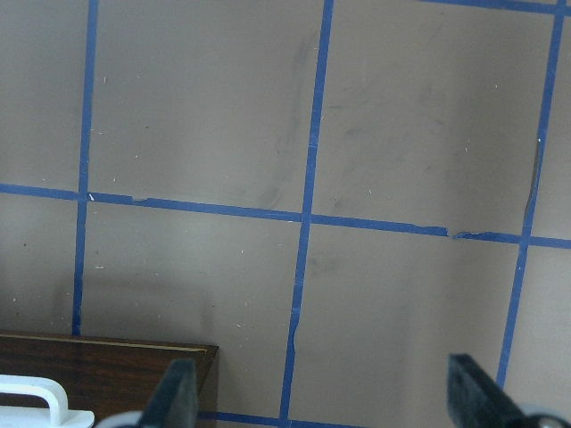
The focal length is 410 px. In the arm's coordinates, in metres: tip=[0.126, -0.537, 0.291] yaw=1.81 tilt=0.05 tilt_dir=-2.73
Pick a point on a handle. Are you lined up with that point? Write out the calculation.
Handle: pixel (45, 388)
Spot straight below the gripper: (303, 254)
Gap right in the image ≈ -0.191 m
Gap up in the image ≈ -0.071 m
Image right, in the arm's axes = (cos(yaw), sin(yaw)) = (cos(1.81), sin(1.81)) = (-0.237, 0.972)
Image up, in the arm's axes = (-sin(yaw), cos(yaw)) = (-0.972, -0.237)
Move = gap right · image right + gap up · image up = -0.191 · (-0.237, 0.972) + (-0.071) · (-0.972, -0.237) = (0.114, -0.169) m
Target = tip + move = (0.126, -0.537) + (0.114, -0.169) = (0.240, -0.706) m
Distance to move = √(0.114² + (-0.169)²) = 0.204 m
Lined up (within 0.02 m)? 0.204 ≥ 0.02, so no
